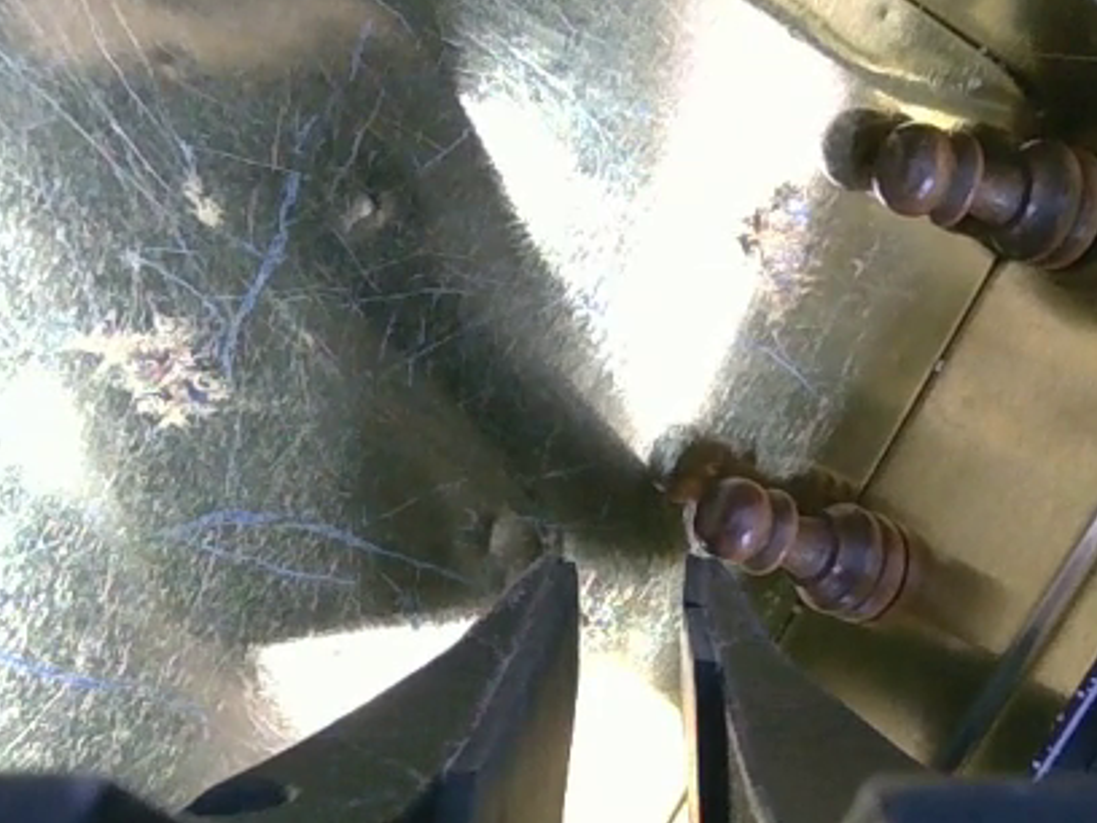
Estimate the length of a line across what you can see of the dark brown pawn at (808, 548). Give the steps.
Actual size ≈ 3.0 cm
Edges: (694, 510), (903, 580)
Apparent size = sqrt((903 - 694)^2 + (580 - 510)^2) = 220 px
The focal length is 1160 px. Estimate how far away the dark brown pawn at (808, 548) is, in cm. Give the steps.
Depth = focal length * actual size / apparent size = 1160 * 3.0 / 220 = 15.8 cm
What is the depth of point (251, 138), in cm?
12.1
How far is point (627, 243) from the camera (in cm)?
14.3
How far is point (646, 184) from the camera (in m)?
0.141
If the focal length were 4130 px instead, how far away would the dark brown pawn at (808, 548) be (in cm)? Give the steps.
Depth = focal length * actual size / apparent size = 4130 * 3.0 / 220 = 56.3 cm
